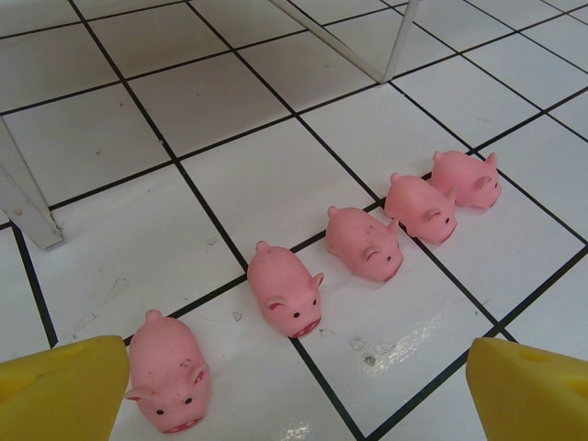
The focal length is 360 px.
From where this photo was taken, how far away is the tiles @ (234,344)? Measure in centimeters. Approx. 18.2 cm
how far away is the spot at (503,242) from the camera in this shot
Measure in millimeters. Approx. 234 mm
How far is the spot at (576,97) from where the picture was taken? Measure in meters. Approx. 0.336 m
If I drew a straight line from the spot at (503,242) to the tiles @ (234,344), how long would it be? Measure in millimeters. Approx. 181 mm
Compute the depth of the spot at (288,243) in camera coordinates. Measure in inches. Approx. 8.6 in
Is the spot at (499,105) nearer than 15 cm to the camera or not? Nope
